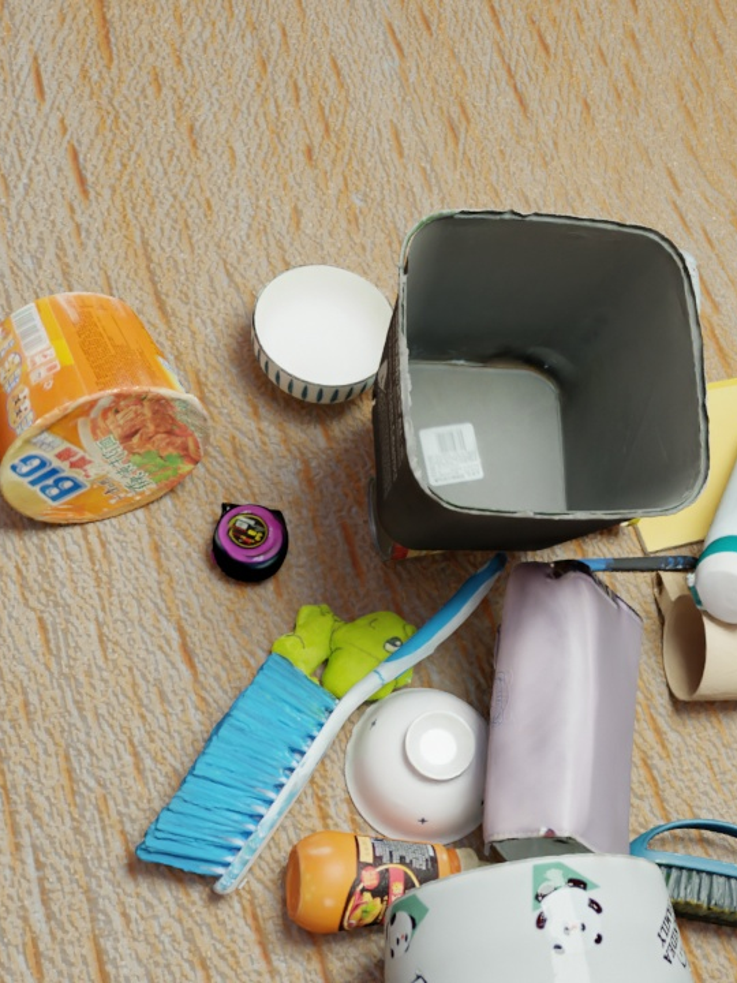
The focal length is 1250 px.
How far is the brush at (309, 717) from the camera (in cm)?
88.2
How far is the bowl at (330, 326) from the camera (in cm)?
102.1
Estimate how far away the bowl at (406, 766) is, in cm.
89.8
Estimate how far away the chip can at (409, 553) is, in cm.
100.0
